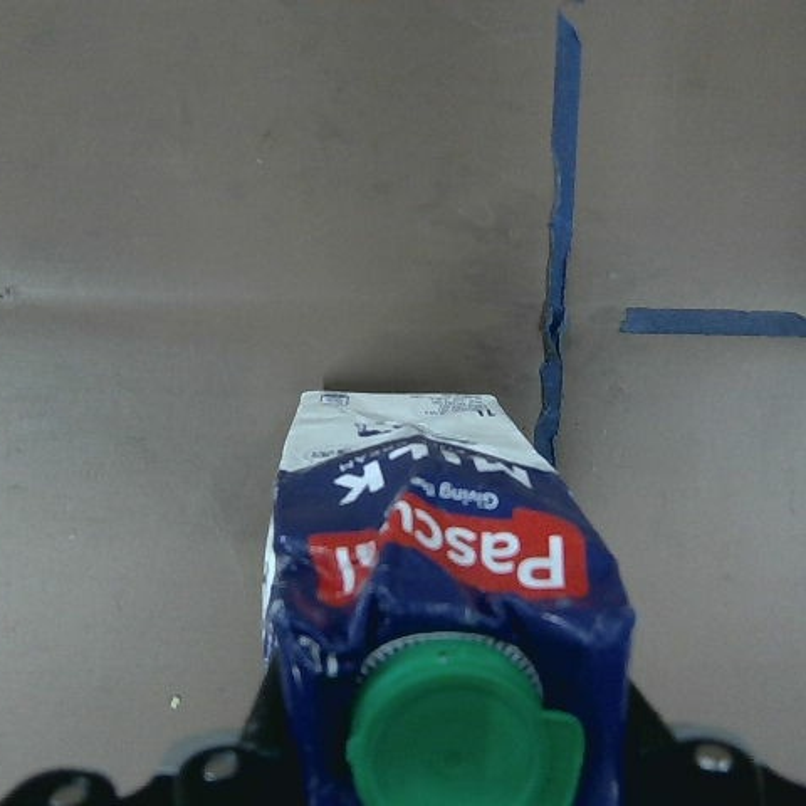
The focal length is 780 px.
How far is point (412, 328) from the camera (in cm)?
30.5
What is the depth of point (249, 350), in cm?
30.3
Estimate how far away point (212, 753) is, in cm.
11.2
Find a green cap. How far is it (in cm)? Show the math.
Pixel: (450, 722)
Opposite edges: (353, 722), (576, 722)
Span in pixels = 576 - 353 = 223 px
Actual span ≈ 3.4 cm
Depth = focal length × actual span / span in pixels = 780 × 3.4 / 223 = 11.9 cm
